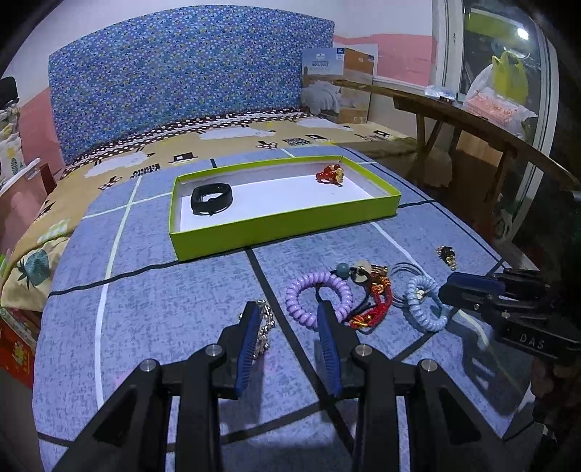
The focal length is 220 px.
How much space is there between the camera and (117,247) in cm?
21.1

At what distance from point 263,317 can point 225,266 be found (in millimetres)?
66

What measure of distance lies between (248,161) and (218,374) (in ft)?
1.319

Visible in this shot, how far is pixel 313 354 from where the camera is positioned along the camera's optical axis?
5.48 inches

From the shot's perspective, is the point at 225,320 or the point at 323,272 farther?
the point at 323,272

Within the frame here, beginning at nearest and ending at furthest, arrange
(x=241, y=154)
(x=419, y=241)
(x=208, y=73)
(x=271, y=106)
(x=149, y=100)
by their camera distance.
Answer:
1. (x=419, y=241)
2. (x=241, y=154)
3. (x=149, y=100)
4. (x=208, y=73)
5. (x=271, y=106)

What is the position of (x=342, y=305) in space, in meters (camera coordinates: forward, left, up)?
(0.162, -0.042, -0.042)

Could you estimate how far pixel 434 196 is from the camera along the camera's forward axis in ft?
3.275

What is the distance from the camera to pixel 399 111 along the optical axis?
1084 millimetres

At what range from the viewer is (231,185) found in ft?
1.055

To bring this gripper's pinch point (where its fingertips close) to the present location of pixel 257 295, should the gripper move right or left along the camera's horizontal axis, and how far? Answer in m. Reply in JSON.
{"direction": "left", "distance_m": 0.024}

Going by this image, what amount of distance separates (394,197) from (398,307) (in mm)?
151

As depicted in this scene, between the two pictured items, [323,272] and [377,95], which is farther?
[377,95]

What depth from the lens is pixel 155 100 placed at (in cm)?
92.1

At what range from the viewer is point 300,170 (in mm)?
352

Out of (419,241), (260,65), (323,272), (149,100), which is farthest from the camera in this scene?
(260,65)

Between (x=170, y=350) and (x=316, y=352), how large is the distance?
0.104 metres

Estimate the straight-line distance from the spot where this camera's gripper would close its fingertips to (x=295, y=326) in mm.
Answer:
34

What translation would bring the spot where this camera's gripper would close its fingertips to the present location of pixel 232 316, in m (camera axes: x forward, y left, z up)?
(0.031, 0.041, -0.016)

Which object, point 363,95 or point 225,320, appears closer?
point 225,320

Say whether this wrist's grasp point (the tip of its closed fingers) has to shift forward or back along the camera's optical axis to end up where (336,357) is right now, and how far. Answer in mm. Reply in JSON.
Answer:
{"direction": "back", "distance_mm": 54}

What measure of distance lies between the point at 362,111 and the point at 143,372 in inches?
63.48

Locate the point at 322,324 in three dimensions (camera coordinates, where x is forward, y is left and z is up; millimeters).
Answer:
(106, -17, -37)

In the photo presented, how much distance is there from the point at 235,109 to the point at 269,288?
4.731 ft

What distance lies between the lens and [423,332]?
150mm

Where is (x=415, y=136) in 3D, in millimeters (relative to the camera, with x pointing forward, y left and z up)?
(1075, -782, 693)

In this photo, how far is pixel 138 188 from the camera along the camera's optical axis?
33.0cm
